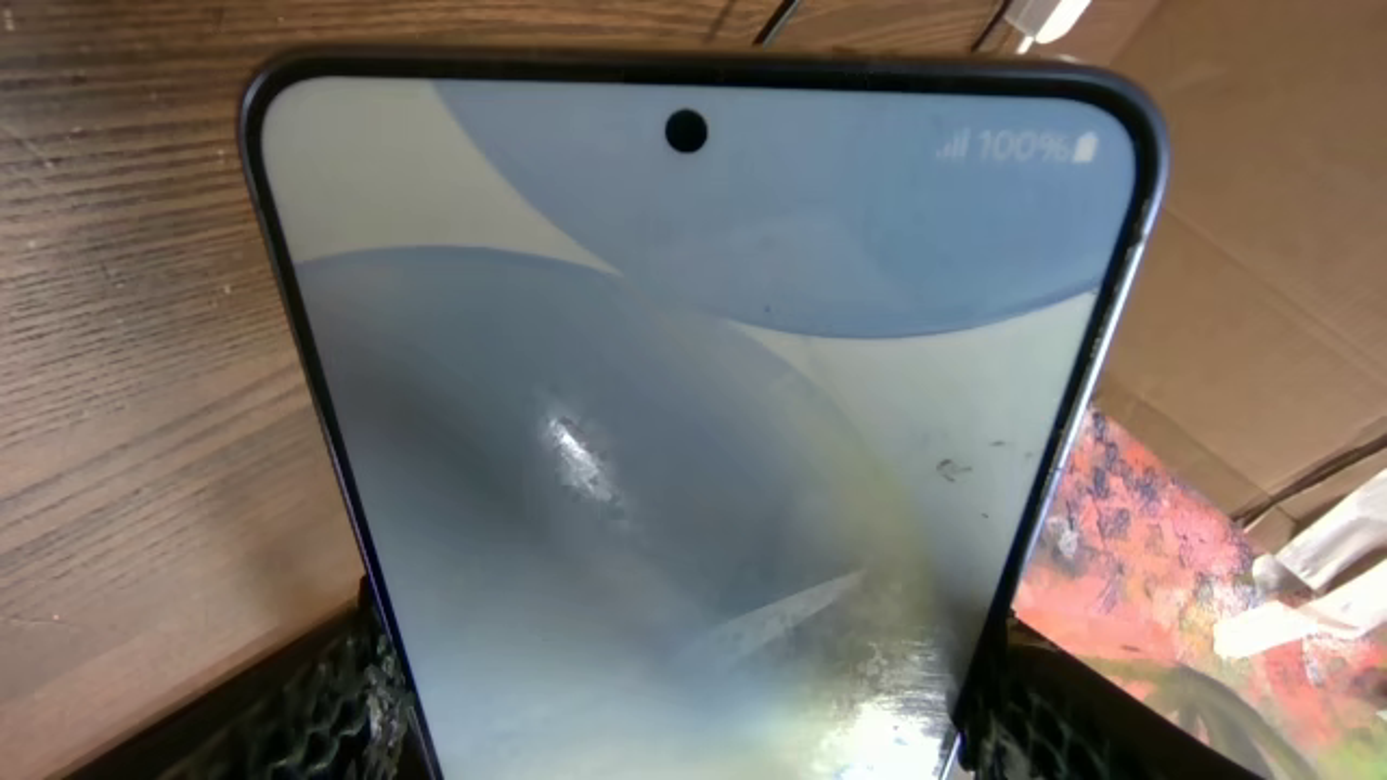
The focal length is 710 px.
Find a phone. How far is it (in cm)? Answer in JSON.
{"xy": [701, 291], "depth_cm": 6.3}
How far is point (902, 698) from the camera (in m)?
0.090
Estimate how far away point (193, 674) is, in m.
0.290
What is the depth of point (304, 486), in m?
0.249
